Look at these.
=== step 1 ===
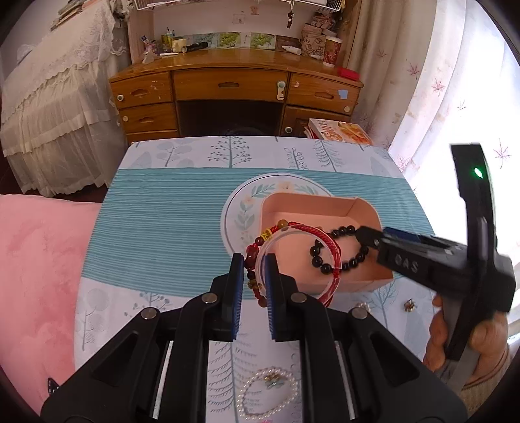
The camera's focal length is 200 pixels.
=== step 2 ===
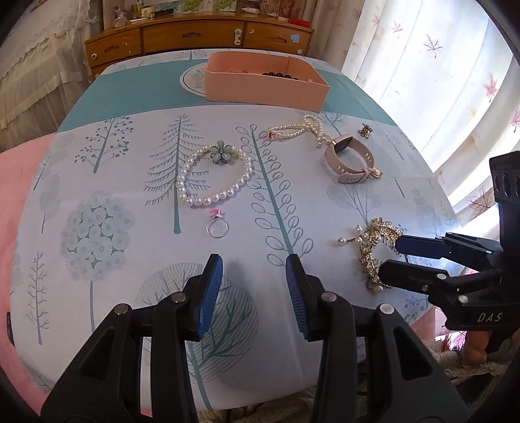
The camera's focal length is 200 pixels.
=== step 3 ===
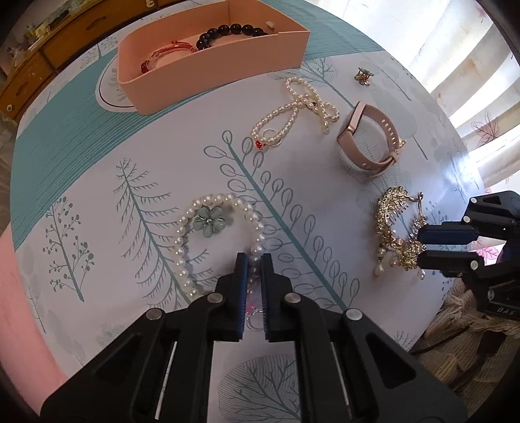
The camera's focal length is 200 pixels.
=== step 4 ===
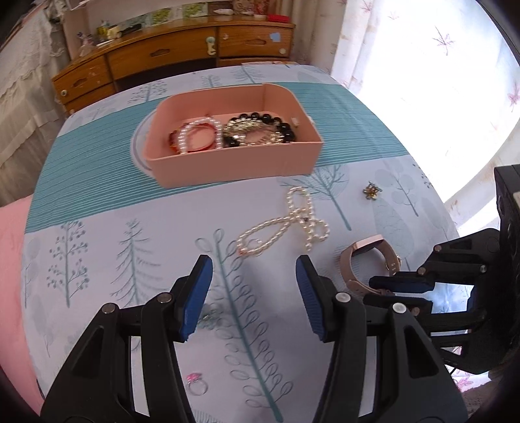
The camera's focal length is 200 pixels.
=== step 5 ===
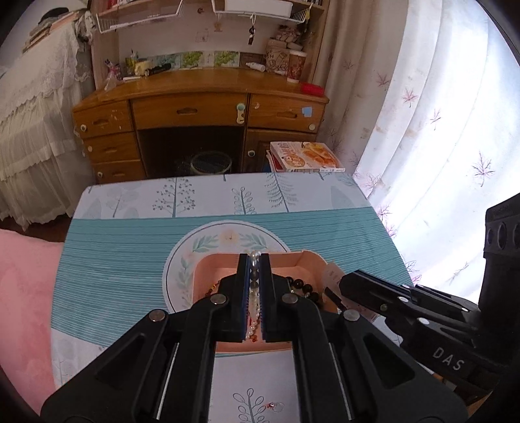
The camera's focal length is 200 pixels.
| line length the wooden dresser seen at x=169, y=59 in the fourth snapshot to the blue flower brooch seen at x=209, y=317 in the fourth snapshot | 909 mm. |
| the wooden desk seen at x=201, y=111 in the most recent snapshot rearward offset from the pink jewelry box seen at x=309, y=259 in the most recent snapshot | 445 mm. |
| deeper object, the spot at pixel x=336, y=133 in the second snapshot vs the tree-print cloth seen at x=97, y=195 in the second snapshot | The spot at pixel x=336, y=133 in the second snapshot. |
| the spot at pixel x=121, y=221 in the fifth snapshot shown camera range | 306 mm. |
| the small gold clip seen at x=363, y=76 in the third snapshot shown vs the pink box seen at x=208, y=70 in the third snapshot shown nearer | The pink box. |
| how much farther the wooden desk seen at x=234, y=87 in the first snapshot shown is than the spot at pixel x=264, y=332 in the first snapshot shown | 526 mm. |
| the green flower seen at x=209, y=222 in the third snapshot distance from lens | 133 mm. |
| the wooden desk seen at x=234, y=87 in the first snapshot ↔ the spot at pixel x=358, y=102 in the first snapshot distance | 583 mm. |
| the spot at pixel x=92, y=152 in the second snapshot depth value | 176 mm. |
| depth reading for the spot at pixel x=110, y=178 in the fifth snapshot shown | 850 mm. |
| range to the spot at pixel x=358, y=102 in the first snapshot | 776 mm. |
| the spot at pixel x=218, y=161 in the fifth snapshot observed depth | 957 mm. |
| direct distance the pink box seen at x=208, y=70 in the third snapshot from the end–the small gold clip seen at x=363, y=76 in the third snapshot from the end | 171 mm. |
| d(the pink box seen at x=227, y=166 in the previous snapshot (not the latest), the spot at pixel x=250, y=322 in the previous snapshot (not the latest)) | 140 mm. |
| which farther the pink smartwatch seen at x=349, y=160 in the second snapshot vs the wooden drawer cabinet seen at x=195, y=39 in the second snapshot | The wooden drawer cabinet. |
